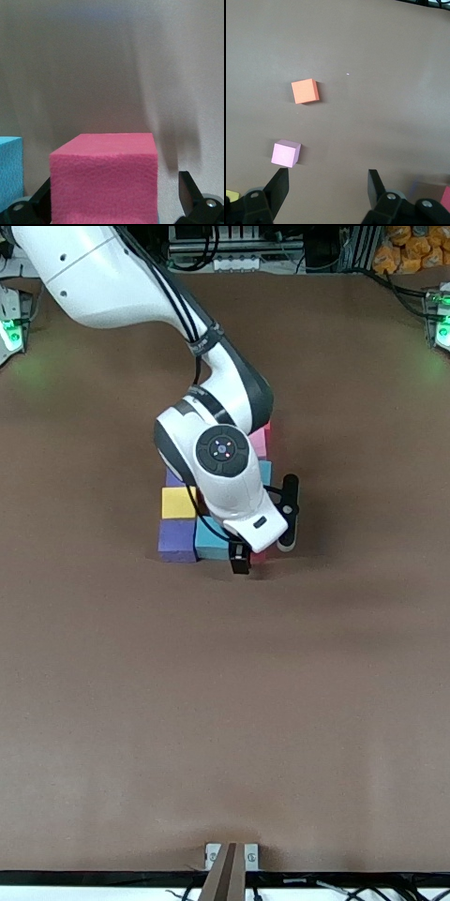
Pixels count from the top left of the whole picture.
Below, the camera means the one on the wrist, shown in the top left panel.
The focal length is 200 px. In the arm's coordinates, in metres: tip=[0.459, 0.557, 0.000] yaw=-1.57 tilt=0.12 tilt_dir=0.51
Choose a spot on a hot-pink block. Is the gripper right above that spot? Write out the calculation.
Hot-pink block: at (104, 178)
Going straight down, the gripper lands at: (121, 174)
Gap right in the image: about -0.001 m
Gap up in the image: about 0.021 m (as if seen from straight overhead; perspective puts the point's pixel below the landing spot)
Image right, in the arm's axes = (cos(yaw), sin(yaw)) = (cos(-1.57), sin(-1.57)) = (0.001, -1.000)
Image up, in the arm's axes = (-sin(yaw), cos(yaw)) = (1.000, 0.001)
Move = gap right * image right + gap up * image up = -0.001 * (0.001, -1.000) + 0.021 * (1.000, 0.001) = (0.021, 0.001) m
Target = tip + move = (0.459, 0.557) + (0.021, 0.001) = (0.480, 0.558) m
Length of the move = sqrt(0.021^2 + 0.001^2) = 0.021 m
Lined up (within 0.02 m)? 0.021 >= 0.02, so no
